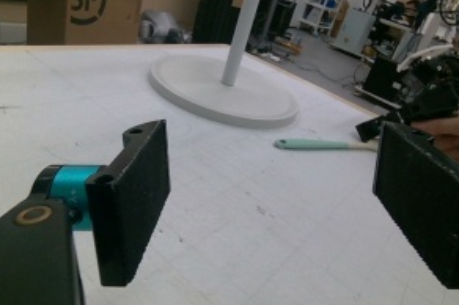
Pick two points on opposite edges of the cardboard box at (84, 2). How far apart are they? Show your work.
Physical size ≈ 55.3 cm
Edge pixels: (29, 2), (140, 2)
Apparent size = 140 − 29 = 111 px
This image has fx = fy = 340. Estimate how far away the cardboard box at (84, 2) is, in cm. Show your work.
Distance from the camera = focal length × physical size ÷ apparent size = 340 × 55.3 ÷ 111 = 169.4 cm
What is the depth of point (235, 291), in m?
0.195
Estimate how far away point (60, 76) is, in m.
0.370
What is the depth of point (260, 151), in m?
0.351
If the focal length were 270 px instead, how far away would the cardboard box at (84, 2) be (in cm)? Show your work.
Distance from the camera = focal length × physical size ÷ apparent size = 270 × 55.3 ÷ 111 = 134.5 cm
